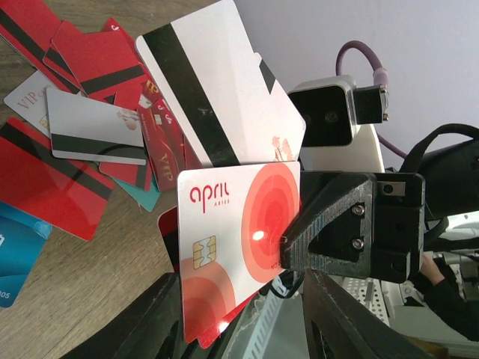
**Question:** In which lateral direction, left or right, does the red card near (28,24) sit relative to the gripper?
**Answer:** Left

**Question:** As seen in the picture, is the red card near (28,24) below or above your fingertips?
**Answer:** Above

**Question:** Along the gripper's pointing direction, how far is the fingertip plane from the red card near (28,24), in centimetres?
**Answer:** Approx. 17.4cm

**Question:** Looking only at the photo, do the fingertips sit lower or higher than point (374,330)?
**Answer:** Higher

